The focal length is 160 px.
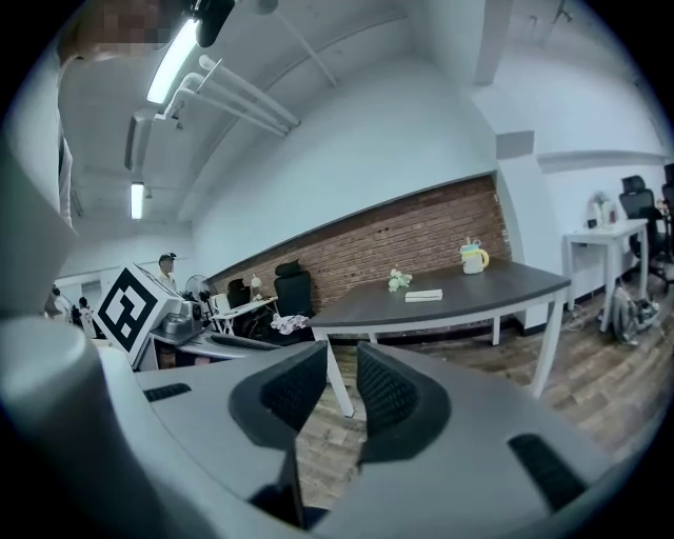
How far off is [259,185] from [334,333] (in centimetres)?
208.2

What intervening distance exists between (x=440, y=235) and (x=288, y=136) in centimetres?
202.3

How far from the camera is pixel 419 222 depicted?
128.6cm

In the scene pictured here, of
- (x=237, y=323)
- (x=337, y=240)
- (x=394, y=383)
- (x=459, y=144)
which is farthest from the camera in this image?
(x=237, y=323)

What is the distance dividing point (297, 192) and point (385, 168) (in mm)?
956

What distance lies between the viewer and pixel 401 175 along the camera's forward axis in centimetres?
116.8

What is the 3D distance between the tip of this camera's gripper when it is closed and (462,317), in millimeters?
589

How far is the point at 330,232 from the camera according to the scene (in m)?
1.68

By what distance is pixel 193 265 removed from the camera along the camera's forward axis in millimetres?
3429

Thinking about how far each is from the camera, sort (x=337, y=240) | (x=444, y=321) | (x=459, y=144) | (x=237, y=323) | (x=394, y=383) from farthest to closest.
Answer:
(x=237, y=323) → (x=337, y=240) → (x=459, y=144) → (x=444, y=321) → (x=394, y=383)

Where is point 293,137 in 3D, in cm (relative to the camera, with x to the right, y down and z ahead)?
(-53.6, -153.4, 153.9)

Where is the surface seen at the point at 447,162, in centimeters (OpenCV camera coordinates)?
(86.5, -83.5, 99.2)

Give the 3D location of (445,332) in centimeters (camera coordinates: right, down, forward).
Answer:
(102.7, 62.5, 129.6)

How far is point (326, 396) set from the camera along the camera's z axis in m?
1.13

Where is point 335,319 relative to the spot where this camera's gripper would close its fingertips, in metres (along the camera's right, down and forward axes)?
(-0.009, 0.204, 0.648)

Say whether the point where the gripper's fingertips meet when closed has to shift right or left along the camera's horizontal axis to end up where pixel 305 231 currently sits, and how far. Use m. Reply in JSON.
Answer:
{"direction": "left", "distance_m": 0.344}

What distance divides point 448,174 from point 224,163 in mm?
3253

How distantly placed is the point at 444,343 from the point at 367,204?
4.866ft

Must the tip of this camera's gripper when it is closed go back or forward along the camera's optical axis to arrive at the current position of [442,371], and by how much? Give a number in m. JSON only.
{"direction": "back", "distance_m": 0.047}

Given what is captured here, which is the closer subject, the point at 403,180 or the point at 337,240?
the point at 403,180

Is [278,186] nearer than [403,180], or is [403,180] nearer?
[403,180]

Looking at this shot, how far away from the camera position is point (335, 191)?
1.45 meters

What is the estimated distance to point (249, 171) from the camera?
75.89 inches

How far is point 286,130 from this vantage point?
1.53 m

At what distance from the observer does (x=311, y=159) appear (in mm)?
1491

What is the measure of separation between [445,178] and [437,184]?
3.41 inches
